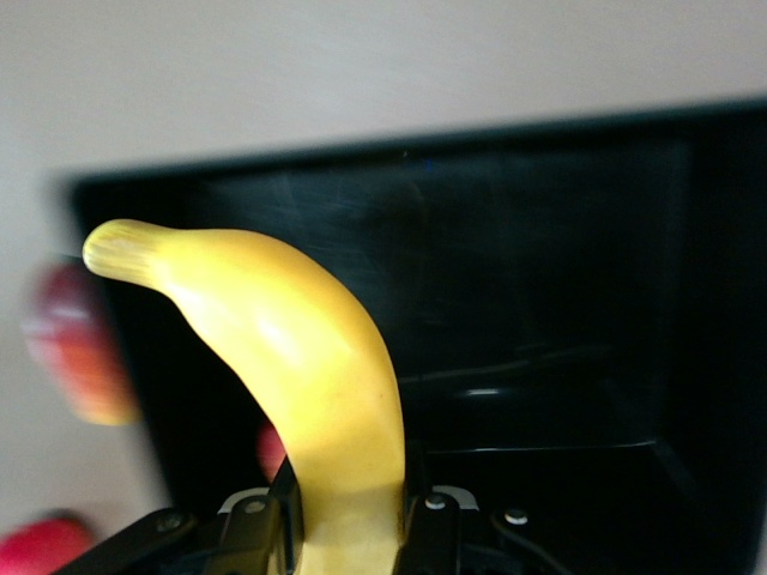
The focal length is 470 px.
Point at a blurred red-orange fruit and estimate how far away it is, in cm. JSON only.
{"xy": [72, 347], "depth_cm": 28.3}
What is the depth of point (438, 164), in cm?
27.8
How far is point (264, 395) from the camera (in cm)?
12.0
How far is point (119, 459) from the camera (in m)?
0.383
